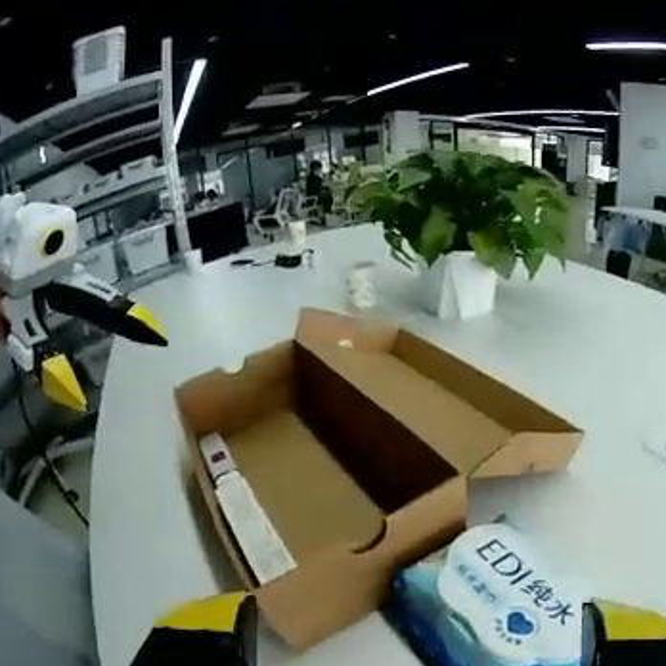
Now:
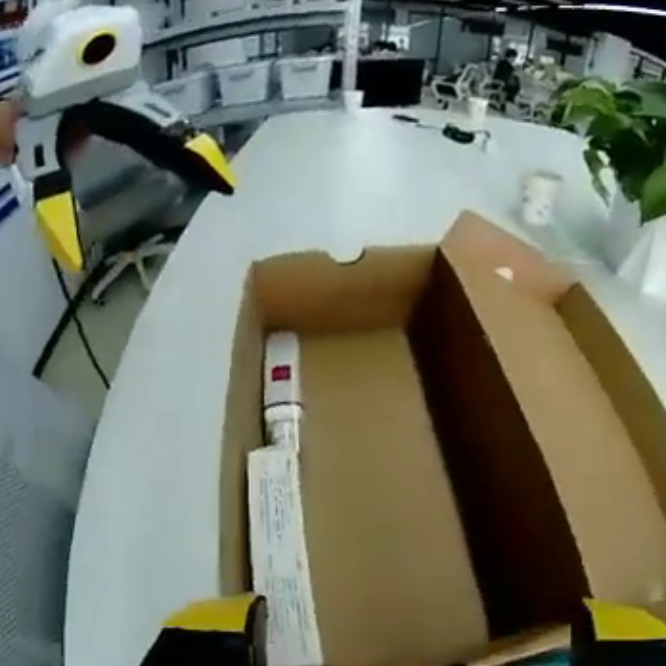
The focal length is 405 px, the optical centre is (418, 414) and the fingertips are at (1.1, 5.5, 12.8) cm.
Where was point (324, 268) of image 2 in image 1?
[222, 381]
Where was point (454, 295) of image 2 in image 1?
[318, 368]
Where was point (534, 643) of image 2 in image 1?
[437, 509]
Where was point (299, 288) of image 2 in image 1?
[210, 399]
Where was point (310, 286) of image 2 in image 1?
[217, 395]
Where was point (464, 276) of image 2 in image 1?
[320, 353]
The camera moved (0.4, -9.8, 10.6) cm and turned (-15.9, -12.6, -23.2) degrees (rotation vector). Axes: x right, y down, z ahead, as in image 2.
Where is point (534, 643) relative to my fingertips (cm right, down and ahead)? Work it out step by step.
In image 1: (437, 509)
Lens distortion: too large to triangulate
Estimated depth: about 13.9 cm
Right of the camera: about 4.7 cm
Down from the camera: about 9.2 cm
From the fingertips = (right, down, depth) - fingertips = (4.7, 9.2, 13.9) - (1.1, 5.5, 12.8) = (3.6, 3.7, 1.1) cm
Would the fingertips close on that exact spot? no
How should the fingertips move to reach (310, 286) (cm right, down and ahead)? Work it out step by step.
In image 1: (217, 395)
Lens distortion: significant, but it mostly cancels in the depth
Corrected for the turn = (217, 395) rotated by (15.9, 12.6, 23.2) degrees = (352, 224)
Disparity in y = 224 - 286 = -62 px
Pixels from centre = 224 - 414 = -190 px
Depth = (focal length * move down - pixels from centre * move ahead) / disparity = (405 * (-9.8) - (-190) * 10.6) / (-62) = (-3969 - (-2014)) / (-62) = -1955 / (-62) = 31.5 cm
Right of the camera: about -8.9 cm
Down from the camera: about -10.7 cm
From the fingertips = (right, down, depth) - fingertips = (-8.9, -10.7, 31.5) - (1.1, 5.5, 12.8) = (-10.0, -16.2, 18.7) cm
Would the fingertips close on that exact spot? no
